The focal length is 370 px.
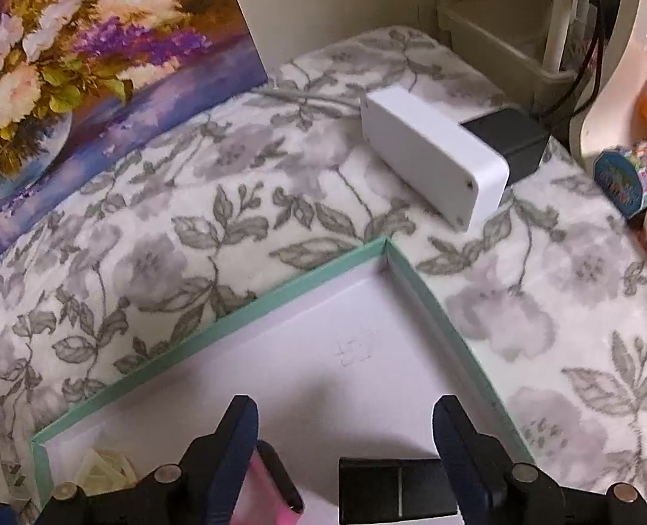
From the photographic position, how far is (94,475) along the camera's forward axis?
161 millimetres

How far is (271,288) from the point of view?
9.08 inches

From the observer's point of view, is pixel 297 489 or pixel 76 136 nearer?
pixel 297 489

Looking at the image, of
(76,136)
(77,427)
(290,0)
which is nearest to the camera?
(77,427)

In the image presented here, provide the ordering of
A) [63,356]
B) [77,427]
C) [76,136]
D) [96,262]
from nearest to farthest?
[77,427] → [63,356] → [96,262] → [76,136]

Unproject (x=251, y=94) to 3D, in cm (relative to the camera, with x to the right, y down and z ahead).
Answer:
(-7.6, -17.7, 34.9)

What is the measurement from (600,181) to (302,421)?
28.0 centimetres

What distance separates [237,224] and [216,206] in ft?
0.09

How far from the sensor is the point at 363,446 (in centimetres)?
17.1

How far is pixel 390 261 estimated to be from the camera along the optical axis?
0.21 meters

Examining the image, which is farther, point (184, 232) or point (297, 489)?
point (184, 232)

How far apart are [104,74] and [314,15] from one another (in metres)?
0.24

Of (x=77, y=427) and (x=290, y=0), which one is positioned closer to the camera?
(x=77, y=427)

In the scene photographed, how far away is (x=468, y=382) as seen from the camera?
6.63 inches

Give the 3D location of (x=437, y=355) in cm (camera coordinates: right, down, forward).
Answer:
(6.2, 4.9, 18.6)

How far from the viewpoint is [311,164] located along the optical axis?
275 millimetres

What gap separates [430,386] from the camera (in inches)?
7.08

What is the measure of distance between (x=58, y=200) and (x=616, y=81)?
54.8cm

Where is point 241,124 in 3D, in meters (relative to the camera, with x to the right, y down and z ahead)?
(-0.078, -0.132, 0.323)

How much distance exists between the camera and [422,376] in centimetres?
18.3

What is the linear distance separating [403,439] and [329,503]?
52 mm

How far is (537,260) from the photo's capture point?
20.4cm

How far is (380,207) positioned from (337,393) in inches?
4.98
